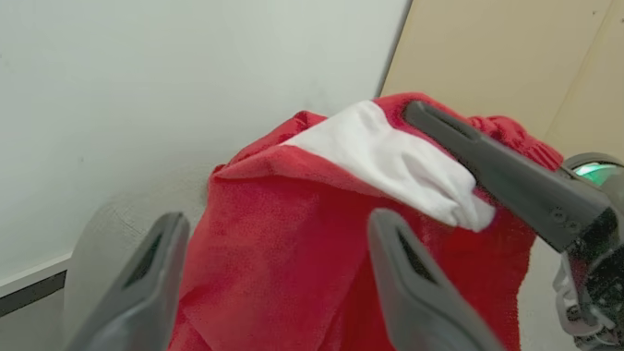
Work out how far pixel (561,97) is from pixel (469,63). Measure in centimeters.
about 28.7 centimetres

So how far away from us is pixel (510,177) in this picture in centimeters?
about 19.0 centimetres

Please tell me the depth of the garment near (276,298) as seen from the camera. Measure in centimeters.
about 19.7 centimetres

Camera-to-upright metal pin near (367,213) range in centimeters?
There isn't an upright metal pin in this view.

